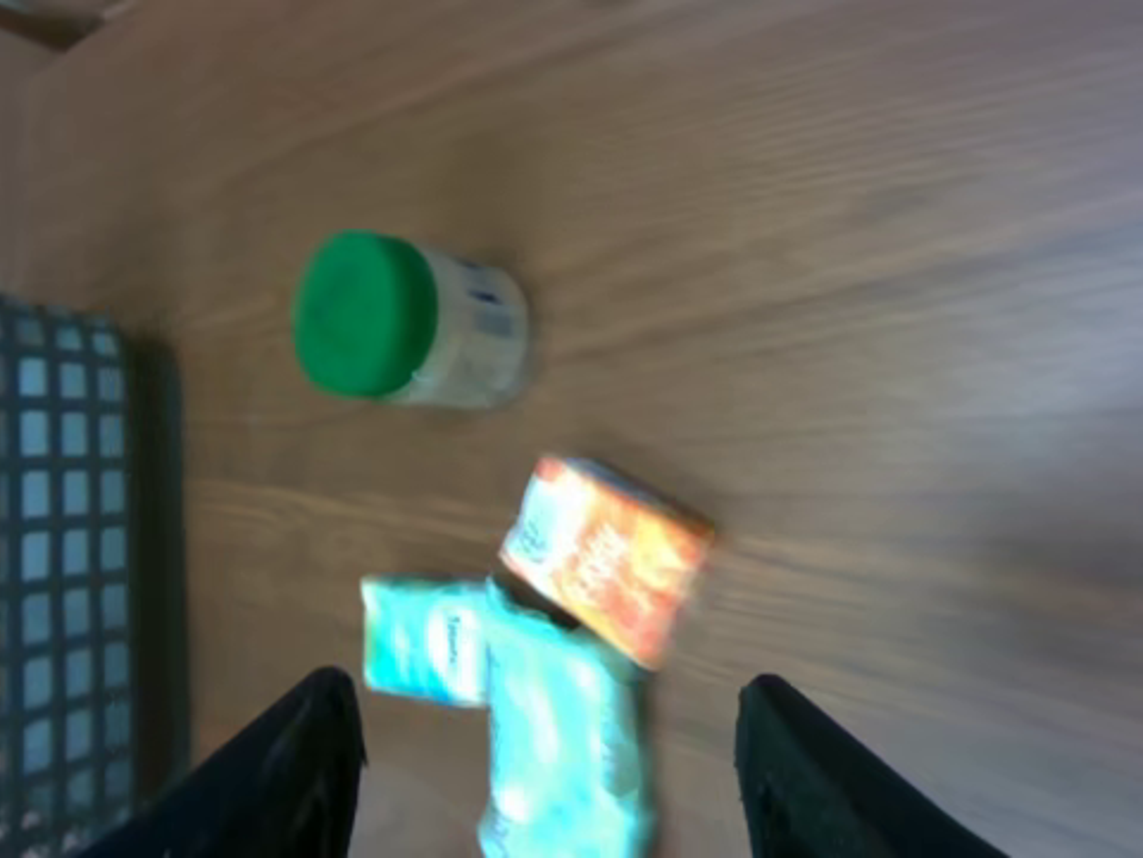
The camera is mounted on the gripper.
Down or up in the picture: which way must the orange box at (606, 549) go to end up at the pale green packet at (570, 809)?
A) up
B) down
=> B) down
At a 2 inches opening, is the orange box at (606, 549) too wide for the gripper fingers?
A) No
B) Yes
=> B) Yes
